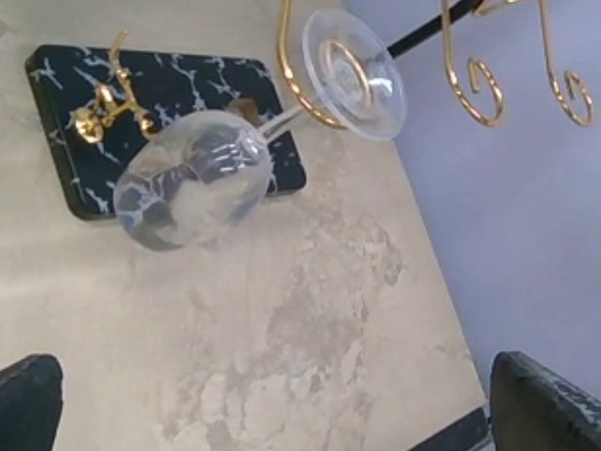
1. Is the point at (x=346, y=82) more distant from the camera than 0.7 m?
no
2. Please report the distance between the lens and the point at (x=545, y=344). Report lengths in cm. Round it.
Roughly 87 cm.
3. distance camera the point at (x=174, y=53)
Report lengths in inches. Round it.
Roughly 27 in from the viewpoint.
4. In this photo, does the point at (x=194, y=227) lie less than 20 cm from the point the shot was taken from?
no
